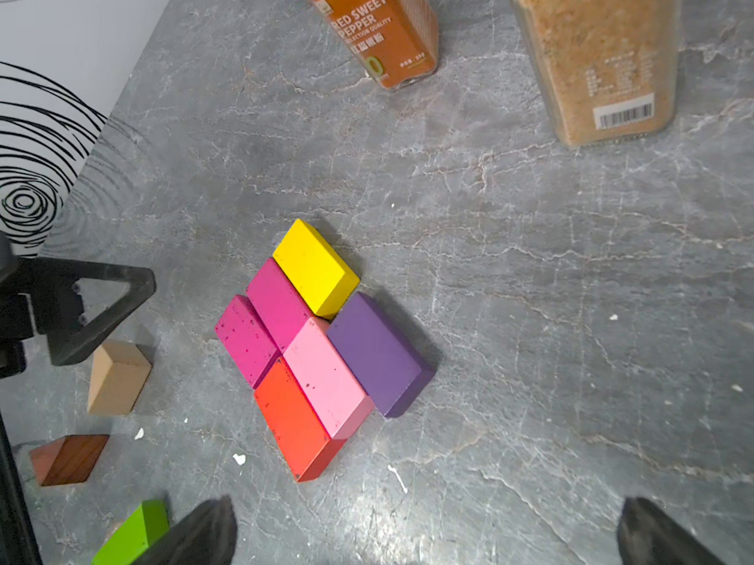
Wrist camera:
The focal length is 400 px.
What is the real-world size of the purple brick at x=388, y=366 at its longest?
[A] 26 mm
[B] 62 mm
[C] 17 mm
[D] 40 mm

B

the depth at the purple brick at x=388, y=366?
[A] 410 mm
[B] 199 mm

B

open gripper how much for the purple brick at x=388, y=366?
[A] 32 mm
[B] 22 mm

A

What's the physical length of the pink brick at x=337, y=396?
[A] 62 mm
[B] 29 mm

A

